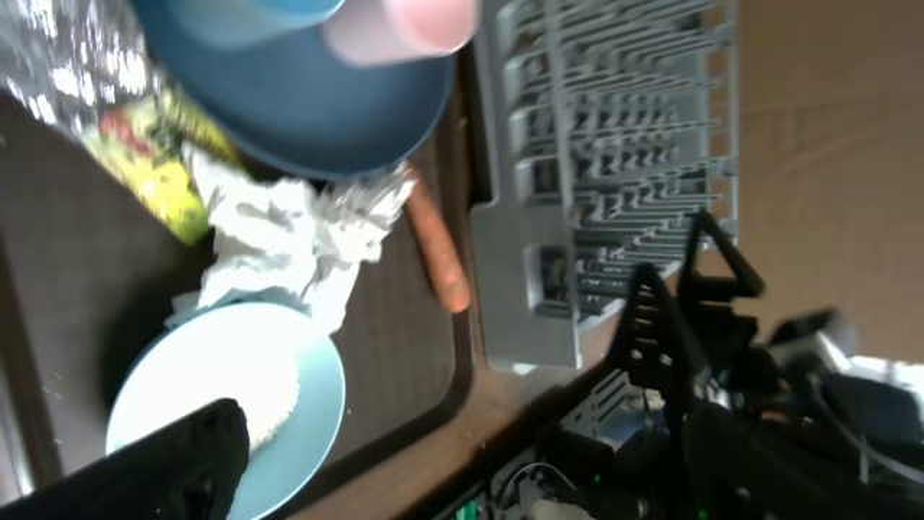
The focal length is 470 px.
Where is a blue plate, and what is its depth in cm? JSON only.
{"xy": [328, 120], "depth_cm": 31.9}
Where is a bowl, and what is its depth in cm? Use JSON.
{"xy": [241, 330], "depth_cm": 27.5}
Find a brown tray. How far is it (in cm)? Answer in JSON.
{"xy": [97, 267], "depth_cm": 23.3}
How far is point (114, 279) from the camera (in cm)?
23.9
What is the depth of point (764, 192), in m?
0.803
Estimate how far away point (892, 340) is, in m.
0.724
